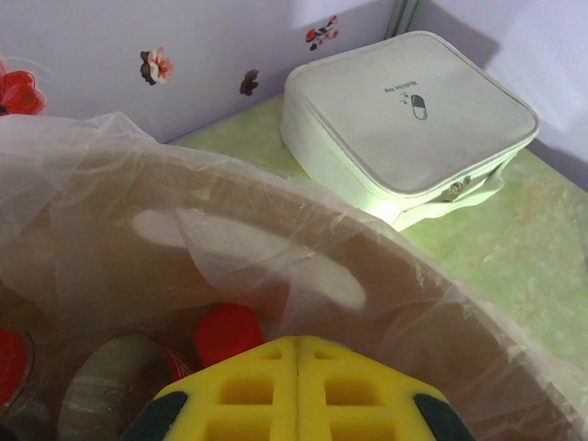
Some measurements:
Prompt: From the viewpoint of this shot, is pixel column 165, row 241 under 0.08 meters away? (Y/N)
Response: N

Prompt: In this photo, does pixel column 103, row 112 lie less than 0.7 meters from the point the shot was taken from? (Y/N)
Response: Y

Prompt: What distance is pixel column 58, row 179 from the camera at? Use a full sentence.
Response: Measured from the camera, pixel column 58, row 179 is 0.105 meters away.

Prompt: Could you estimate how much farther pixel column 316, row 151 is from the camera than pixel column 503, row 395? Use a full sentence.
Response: The front-to-back separation from pixel column 503, row 395 back to pixel column 316, row 151 is 0.330 meters.

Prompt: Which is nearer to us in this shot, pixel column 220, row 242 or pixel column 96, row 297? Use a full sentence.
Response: In this photo, of pixel column 220, row 242 and pixel column 96, row 297, the one closer to the camera is pixel column 220, row 242.

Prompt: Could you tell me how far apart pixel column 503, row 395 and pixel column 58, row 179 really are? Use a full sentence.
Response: The straight-line distance between pixel column 503, row 395 and pixel column 58, row 179 is 0.132 meters.

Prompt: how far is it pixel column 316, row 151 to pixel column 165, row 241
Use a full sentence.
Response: Measured in 3D, the distance from pixel column 316, row 151 to pixel column 165, row 241 is 0.315 meters.

